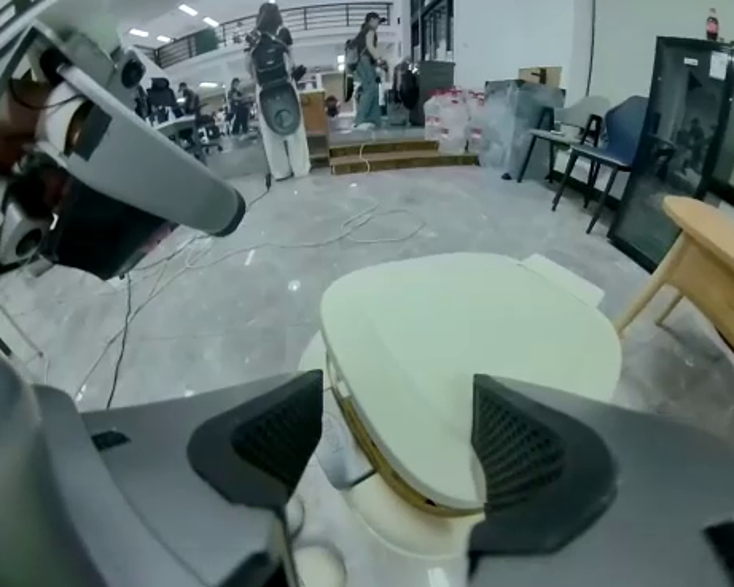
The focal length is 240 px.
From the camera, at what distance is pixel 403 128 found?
2576 millimetres

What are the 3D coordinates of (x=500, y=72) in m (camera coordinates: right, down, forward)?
(1.413, -2.413, 1.711)

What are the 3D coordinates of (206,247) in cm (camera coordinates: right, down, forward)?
(-90.0, -23.3, 121.8)

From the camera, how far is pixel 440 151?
2065 mm

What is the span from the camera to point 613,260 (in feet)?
2.549

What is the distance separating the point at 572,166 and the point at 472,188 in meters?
0.704

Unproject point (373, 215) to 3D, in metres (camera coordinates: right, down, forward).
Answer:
(0.030, -0.436, 1.295)

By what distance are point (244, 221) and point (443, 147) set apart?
193.0cm

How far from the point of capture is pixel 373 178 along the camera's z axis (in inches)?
71.19

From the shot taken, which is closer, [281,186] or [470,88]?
[281,186]

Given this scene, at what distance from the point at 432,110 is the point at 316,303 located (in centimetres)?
230.2

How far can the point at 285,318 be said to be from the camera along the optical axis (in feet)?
2.606

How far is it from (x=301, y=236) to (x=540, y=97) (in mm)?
1996

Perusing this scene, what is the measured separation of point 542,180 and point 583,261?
129.6 centimetres

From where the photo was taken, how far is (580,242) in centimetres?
90.7

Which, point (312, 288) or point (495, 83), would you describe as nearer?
point (312, 288)

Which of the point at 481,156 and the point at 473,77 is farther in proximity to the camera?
the point at 473,77

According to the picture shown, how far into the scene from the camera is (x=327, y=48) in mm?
4695

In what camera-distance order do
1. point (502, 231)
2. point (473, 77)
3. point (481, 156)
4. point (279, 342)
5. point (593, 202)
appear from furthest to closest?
point (473, 77) → point (481, 156) → point (593, 202) → point (502, 231) → point (279, 342)

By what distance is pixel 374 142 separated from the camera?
2146mm

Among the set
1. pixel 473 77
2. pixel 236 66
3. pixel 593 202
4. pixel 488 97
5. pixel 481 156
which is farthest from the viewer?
pixel 236 66

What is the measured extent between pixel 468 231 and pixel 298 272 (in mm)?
816

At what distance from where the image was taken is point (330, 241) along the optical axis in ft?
3.717
